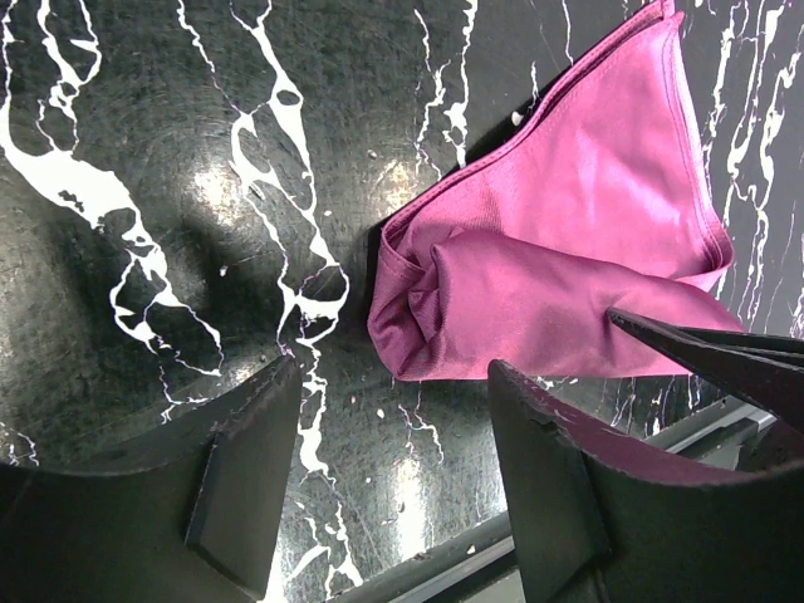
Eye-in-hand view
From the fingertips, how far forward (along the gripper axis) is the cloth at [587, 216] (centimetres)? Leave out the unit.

10.3

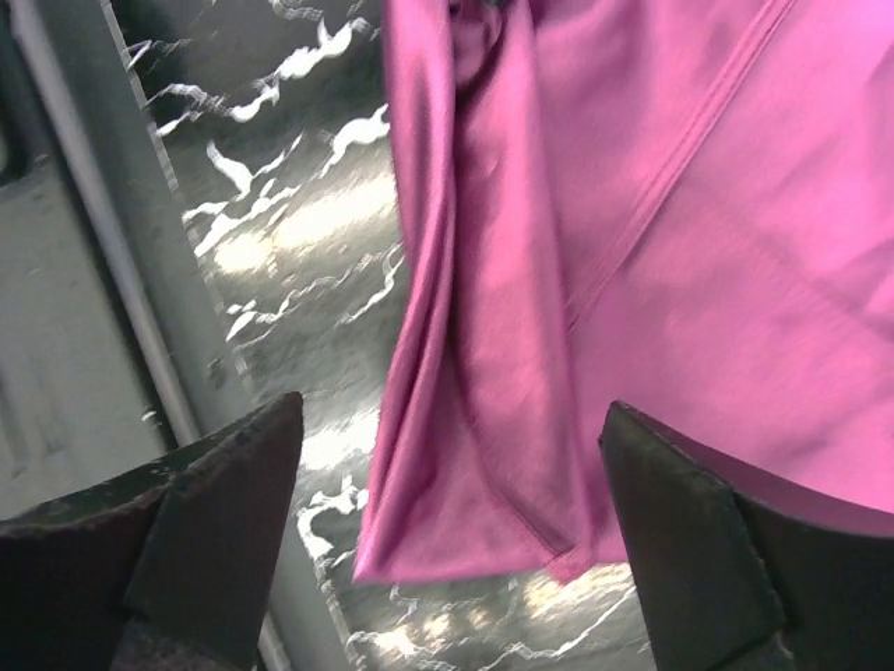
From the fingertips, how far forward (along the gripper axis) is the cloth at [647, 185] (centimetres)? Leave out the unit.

7.9

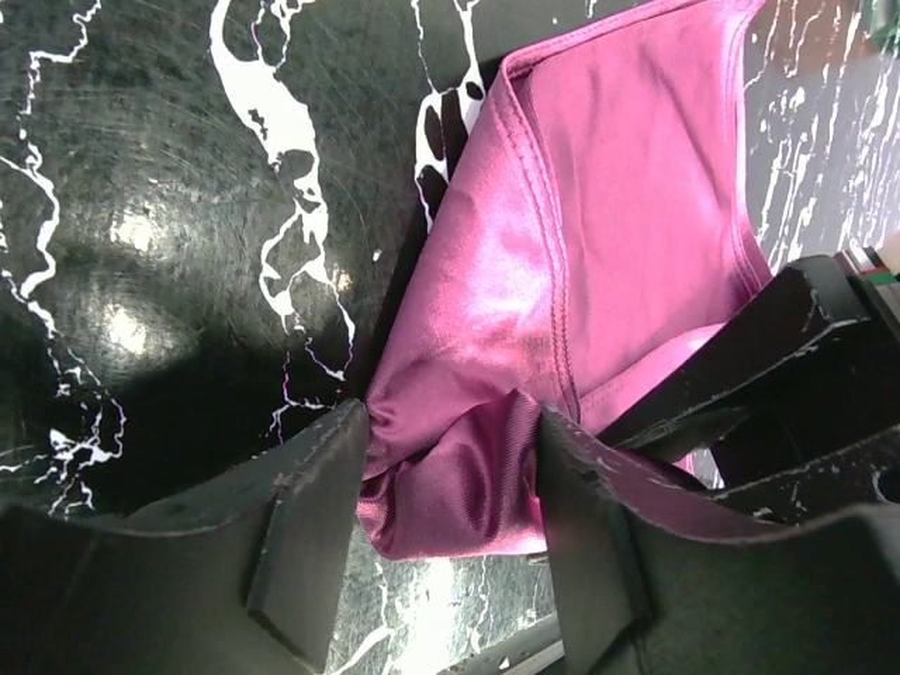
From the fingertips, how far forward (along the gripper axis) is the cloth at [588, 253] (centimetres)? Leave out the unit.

8.3

